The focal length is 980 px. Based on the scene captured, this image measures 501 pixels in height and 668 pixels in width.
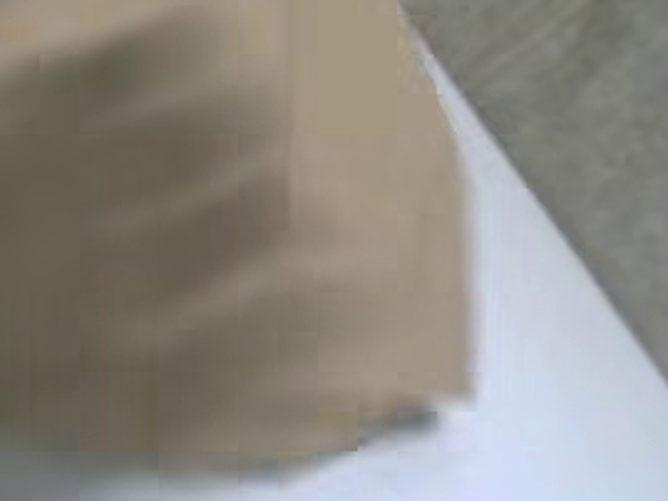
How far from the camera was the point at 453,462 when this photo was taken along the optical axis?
1.277 feet

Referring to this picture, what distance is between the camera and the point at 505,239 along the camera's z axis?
606 mm

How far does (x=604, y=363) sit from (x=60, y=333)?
0.412m

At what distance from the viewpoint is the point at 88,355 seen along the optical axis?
0.903ft

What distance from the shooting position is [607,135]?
27.46 inches

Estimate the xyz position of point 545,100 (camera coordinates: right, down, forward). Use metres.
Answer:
(0.149, -0.107, 0.717)

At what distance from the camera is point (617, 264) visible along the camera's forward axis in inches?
27.53

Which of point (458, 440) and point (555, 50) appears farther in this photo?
point (555, 50)

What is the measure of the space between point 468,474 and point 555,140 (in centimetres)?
37.8

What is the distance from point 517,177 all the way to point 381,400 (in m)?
0.380

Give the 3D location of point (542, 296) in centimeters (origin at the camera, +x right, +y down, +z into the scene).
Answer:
(12.2, 2.7, 59.8)

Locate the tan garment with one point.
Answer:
(142, 229)

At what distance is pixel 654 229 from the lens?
27.02 inches

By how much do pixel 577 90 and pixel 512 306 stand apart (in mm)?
228

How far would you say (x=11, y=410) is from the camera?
0.244m

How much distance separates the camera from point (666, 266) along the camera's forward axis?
2.245ft
